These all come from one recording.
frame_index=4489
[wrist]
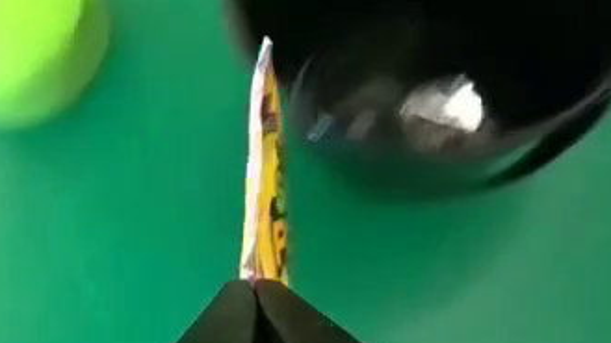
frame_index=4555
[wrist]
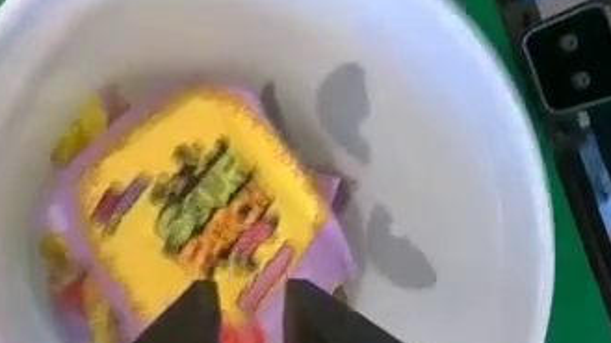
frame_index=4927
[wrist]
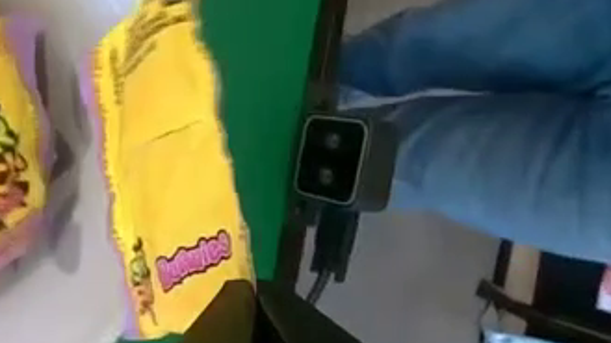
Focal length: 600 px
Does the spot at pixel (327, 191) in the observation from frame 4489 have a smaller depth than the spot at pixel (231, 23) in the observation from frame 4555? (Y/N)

N.

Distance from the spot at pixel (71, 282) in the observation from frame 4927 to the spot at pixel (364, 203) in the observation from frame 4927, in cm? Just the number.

16.4

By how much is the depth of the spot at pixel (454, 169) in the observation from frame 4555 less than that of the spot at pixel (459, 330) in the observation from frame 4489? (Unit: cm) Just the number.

10.2

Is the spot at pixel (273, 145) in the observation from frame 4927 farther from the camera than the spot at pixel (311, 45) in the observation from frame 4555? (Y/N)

Y.

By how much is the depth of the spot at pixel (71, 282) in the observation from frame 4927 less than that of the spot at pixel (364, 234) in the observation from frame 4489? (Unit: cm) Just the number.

11.9

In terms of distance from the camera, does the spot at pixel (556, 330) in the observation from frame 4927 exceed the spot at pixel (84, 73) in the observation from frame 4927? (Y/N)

Y.

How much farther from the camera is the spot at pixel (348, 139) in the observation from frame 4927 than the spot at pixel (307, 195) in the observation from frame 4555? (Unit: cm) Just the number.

11.0

